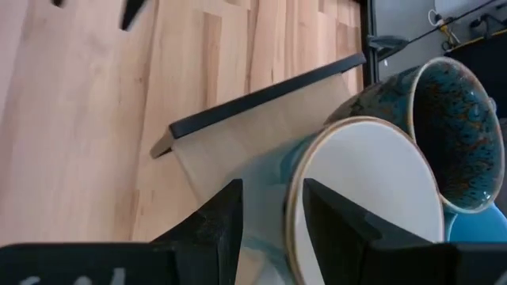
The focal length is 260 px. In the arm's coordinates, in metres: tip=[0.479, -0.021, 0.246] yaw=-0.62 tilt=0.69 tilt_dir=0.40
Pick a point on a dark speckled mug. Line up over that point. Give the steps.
Dark speckled mug: at (455, 135)
Where the gripper would land: (182, 195)
Gap right in the image ≈ 0.161 m
Gap up in the image ≈ 0.043 m
Image right, in the arm's axes = (cos(yaw), sin(yaw)) = (cos(-0.62), sin(-0.62)) = (0.814, -0.581)
Image up, in the arm's axes = (-sin(yaw), cos(yaw)) = (0.581, 0.814)
Move = gap right * image right + gap up * image up = 0.161 * (0.814, -0.581) + 0.043 * (0.581, 0.814) = (0.156, -0.059) m
Goal = tip + move = (0.479, -0.021) + (0.156, -0.059) = (0.635, -0.080) m
Distance to move = sqrt(0.156^2 + (-0.059)^2) = 0.167 m
Lined up already (within 0.02 m)? 0.167 >= 0.02, so no
